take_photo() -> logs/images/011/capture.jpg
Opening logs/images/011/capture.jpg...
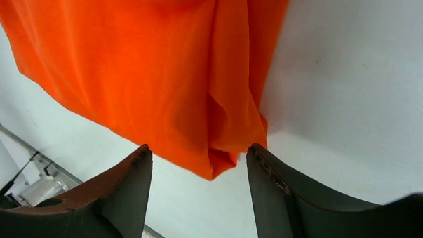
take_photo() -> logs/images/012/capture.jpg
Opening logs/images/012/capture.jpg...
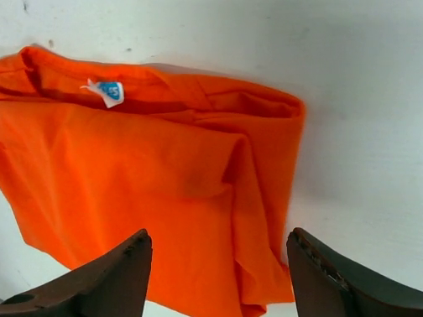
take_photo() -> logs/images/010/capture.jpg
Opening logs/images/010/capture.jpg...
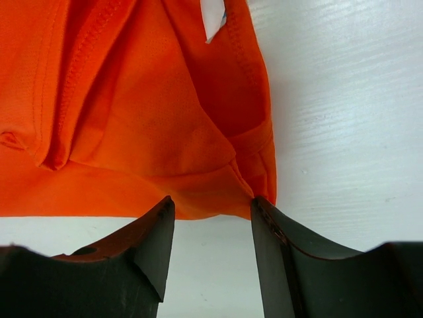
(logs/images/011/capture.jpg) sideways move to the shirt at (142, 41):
Left 3.2 centimeters.
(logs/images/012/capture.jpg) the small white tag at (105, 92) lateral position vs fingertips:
Left 7.5 centimeters.
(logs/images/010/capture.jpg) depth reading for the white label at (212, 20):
12.1 centimeters.
